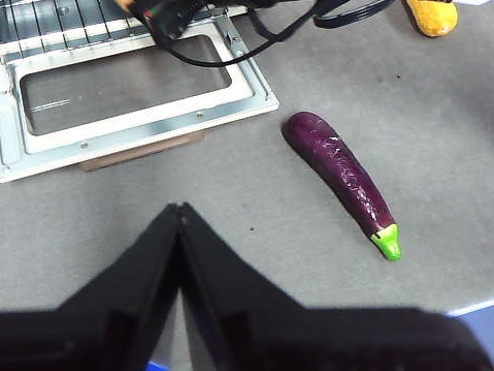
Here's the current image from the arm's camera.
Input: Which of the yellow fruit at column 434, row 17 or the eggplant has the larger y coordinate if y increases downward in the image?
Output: The eggplant.
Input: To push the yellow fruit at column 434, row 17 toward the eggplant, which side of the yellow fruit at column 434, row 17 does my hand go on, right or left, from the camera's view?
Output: Right.
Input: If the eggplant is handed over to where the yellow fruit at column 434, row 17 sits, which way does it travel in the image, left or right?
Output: Right.
